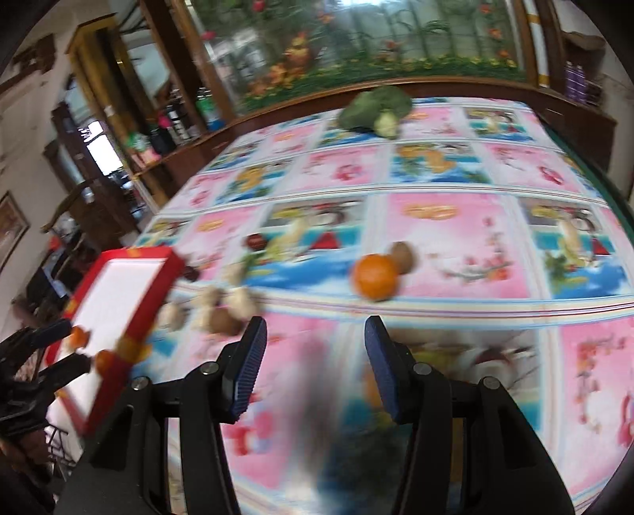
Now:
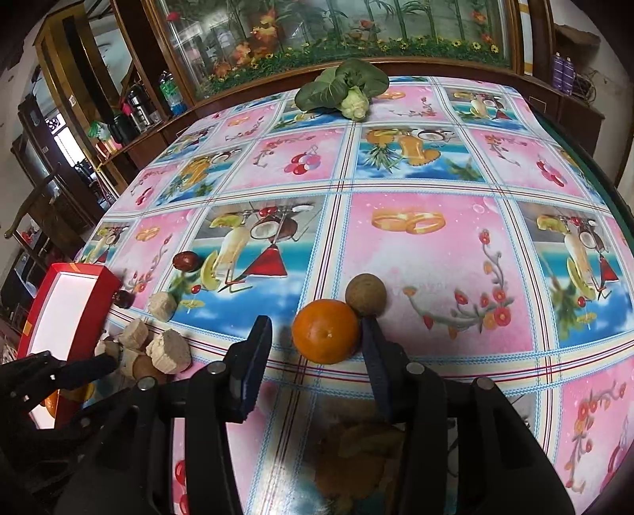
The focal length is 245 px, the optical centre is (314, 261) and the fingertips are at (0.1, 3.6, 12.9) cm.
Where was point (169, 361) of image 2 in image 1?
[244, 310]
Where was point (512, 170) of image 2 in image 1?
[516, 174]
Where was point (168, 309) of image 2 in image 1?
[239, 277]
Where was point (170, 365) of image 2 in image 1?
[244, 314]
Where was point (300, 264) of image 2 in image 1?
[351, 241]
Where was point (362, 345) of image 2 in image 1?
[399, 292]
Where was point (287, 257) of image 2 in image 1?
[340, 237]
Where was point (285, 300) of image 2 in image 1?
[341, 265]
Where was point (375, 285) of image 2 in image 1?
[407, 253]
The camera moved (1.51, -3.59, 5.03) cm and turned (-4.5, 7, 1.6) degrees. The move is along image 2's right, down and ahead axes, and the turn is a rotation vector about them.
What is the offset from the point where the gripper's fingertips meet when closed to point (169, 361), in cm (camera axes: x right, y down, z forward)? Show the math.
In image 1: (244, 310)
Lens distortion: too large to triangulate
Depth by eye: about 11.3 cm
Right of the camera: about -8.2 cm
Down from the camera: about 5.7 cm
From the fingertips = (right, down, depth) - fingertips = (-8.2, 5.7, 11.3) - (0.1, 3.6, 12.9) = (-8.3, 2.1, -1.6) cm
Would the fingertips close on that exact spot? no
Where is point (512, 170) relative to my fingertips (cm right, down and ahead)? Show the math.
In image 1: (516, 174)
Lens distortion: too large to triangulate
Depth by eye: about 16.4 cm
Right of the camera: about 19.0 cm
Down from the camera: about -8.7 cm
From the fingertips = (right, down, depth) - fingertips = (19.0, -8.7, 16.4) - (0.1, 3.6, 12.9) = (18.9, -12.3, 3.5) cm
Would the fingertips close on that exact spot? no
